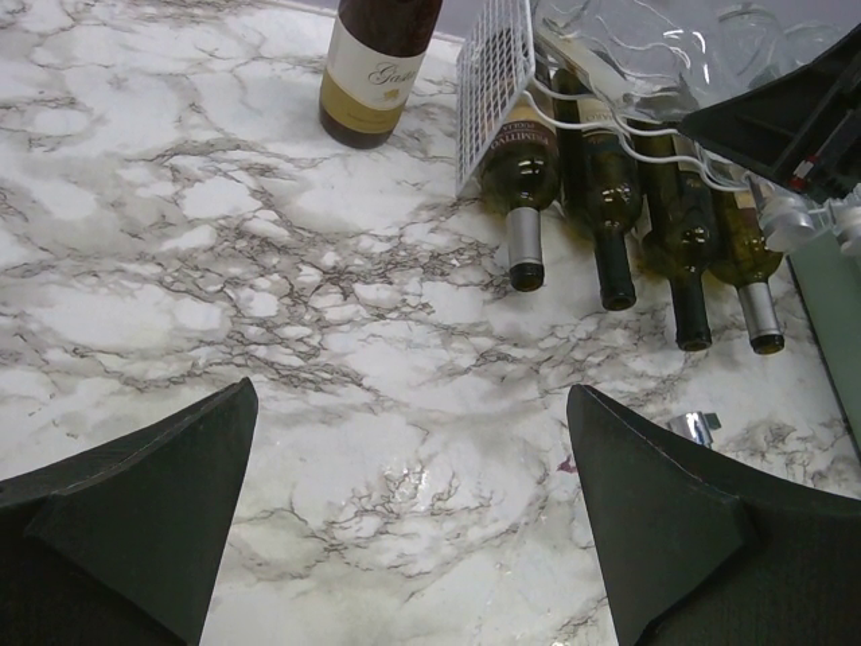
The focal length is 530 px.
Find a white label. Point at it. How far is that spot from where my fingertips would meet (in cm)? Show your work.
Where the fingertips would meet: at (411, 396), depth ≈ 14.9 cm
White label: at (378, 80), depth ≈ 42.0 cm
Ahead = object depth - fingertip depth = 42.0 - 14.9 = 27.1 cm
Right of the fingertips ≈ -3.8 cm
Down from the fingertips ≈ -21.8 cm
Straight-line distance = √(ahead² + right² + down²) = √(27.1² + (-3.8)² + (-21.8)²) = 35.0 cm
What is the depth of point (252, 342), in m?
0.376
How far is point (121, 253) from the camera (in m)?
0.369
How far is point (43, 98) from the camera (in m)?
0.399
